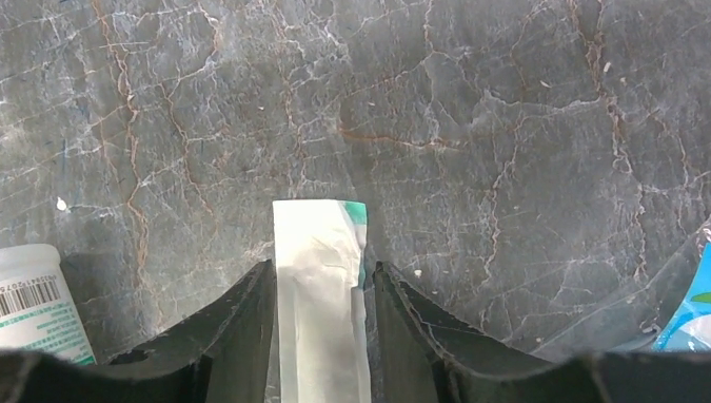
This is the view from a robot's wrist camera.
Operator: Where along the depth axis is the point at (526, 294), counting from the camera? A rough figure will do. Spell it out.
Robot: One hundred fifty-eight millimetres.
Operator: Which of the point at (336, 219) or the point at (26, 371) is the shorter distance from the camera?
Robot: The point at (26, 371).
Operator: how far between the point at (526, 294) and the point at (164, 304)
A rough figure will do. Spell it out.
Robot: One hundred twenty-seven millimetres.
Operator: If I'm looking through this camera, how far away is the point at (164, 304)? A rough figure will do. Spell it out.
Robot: One hundred fifty-eight millimetres.
